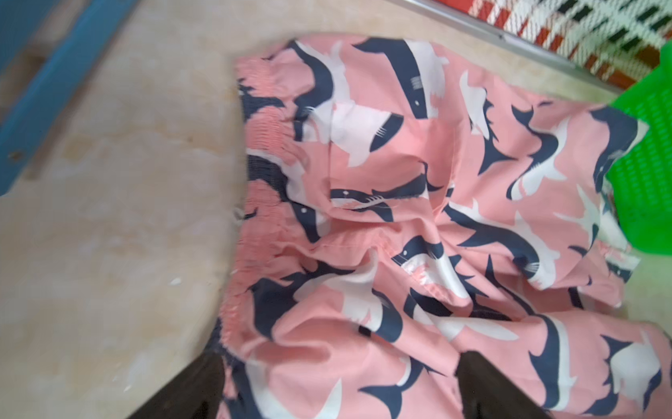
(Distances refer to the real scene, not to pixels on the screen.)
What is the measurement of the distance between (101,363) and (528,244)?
35.9cm

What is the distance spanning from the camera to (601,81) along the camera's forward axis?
17.98 inches

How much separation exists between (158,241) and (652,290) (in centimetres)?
57.1

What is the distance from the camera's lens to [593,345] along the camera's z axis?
0.751 ft

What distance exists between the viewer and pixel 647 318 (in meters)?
0.331

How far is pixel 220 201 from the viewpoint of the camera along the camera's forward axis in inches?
8.20

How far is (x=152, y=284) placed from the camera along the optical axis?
180mm

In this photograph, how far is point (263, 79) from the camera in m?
0.219

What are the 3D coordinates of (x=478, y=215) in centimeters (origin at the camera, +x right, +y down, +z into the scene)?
(14.9, 0.6, 28.1)

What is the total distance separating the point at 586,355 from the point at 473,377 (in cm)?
22.9

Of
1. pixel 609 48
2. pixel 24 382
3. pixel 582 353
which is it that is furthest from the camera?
pixel 609 48

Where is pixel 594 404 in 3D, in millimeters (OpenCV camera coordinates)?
(217, 154, 221)

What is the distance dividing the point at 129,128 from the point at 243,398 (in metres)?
0.194

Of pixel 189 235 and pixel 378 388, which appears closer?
pixel 378 388

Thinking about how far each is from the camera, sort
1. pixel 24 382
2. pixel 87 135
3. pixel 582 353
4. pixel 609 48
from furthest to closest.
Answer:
pixel 609 48 > pixel 582 353 > pixel 87 135 > pixel 24 382

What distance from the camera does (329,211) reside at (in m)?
0.219

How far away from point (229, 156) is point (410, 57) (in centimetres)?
20.3

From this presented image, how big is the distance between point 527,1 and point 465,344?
453mm

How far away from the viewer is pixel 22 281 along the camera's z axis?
160mm

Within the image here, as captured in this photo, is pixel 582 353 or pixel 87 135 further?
pixel 582 353

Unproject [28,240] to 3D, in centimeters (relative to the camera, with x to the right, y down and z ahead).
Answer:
(-19.2, 1.8, 16.6)

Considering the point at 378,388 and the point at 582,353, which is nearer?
the point at 378,388

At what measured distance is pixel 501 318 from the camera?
0.236 m
